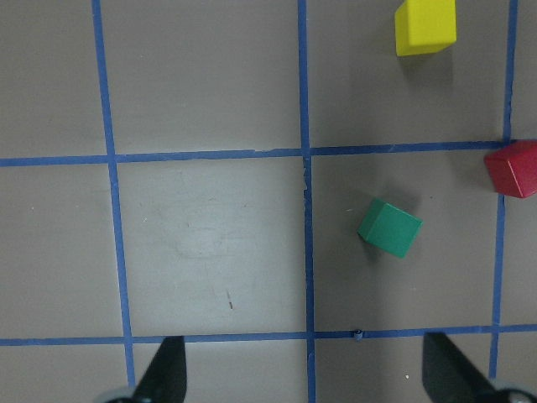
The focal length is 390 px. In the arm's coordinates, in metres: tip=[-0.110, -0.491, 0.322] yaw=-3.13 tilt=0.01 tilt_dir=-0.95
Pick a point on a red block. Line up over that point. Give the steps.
Red block: at (512, 165)
Spot straight below the gripper: (284, 222)
Error right in the image ~ 0.248 m
Error up in the image ~ 0.066 m
Image right, in the arm's axes = (cos(yaw), sin(yaw)) = (cos(-3.13), sin(-3.13)) = (-1.000, -0.012)
Image up, in the arm's axes = (-sin(yaw), cos(yaw)) = (0.012, -1.000)
Move = error right * image right + error up * image up = 0.248 * (-1.000, -0.012) + 0.066 * (0.012, -1.000) = (-0.247, -0.069) m
New position = tip + move = (-0.110, -0.491) + (-0.247, -0.069) = (-0.357, -0.560) m
Length of the move = sqrt((-0.247)**2 + (-0.069)**2) = 0.256 m
Lined up before moving (within 0.02 m)? 0.256 >= 0.02, so no
